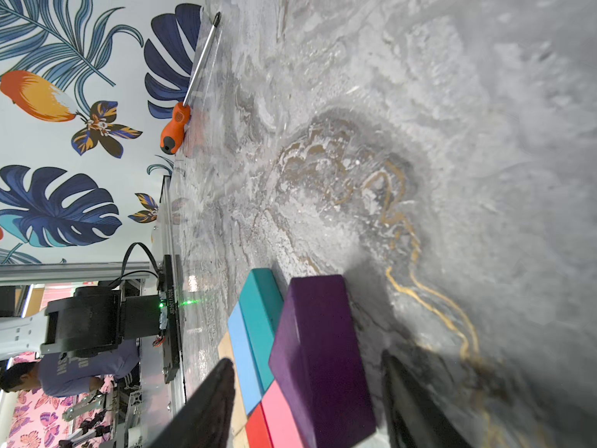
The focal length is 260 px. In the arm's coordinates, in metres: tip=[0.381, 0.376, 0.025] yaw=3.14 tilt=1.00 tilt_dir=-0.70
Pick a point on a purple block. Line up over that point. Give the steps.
Purple block: pixel (320, 351)
Spot straight below the gripper: (312, 373)
Error right in the picture ≈ 0.006 m
Error up in the picture ≈ 0.009 m
Picture right, in the arm's axes = (cos(yaw), sin(yaw)) = (cos(3.14), sin(3.14)) = (-1.000, 0.002)
Picture up, in the arm's axes = (-sin(yaw), cos(yaw)) = (-0.002, -1.000)
Move = error right × picture right + error up × picture up = 0.006 × (-1.000, 0.002) + 0.009 × (-0.002, -1.000) = (-0.006, -0.009) m
New position = tip + move = (0.381, 0.376) + (-0.006, -0.009) = (0.375, 0.367) m
Length of the move = √((-0.006)² + (-0.009)²) = 0.011 m
Already lined up (within 0.02 m)? 0.011 < 0.02, so yes
